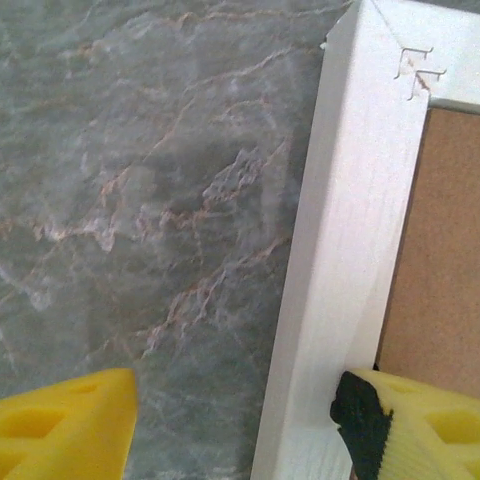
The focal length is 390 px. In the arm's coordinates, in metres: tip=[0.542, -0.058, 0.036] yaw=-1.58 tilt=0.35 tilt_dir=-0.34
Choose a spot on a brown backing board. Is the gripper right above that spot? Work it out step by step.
Brown backing board: at (471, 327)
Where the gripper would land: (231, 353)
Offset right in the picture: about 0.065 m
Offset up in the picture: about 0.009 m
Picture right, in the arm's axes = (cos(yaw), sin(yaw)) = (cos(-1.58), sin(-1.58)) = (-0.009, -1.000)
Picture up, in the arm's axes = (-sin(yaw), cos(yaw)) = (1.000, -0.009)
Move = offset right * picture right + offset up * picture up = 0.065 * (-0.009, -1.000) + 0.009 * (1.000, -0.009) = (0.008, -0.065) m
Target = tip + move = (0.542, -0.058) + (0.008, -0.065) = (0.550, -0.123) m
Distance to move = sqrt(0.008^2 + (-0.065)^2) = 0.065 m
Lined up (within 0.02 m)? 0.065 >= 0.02, so no
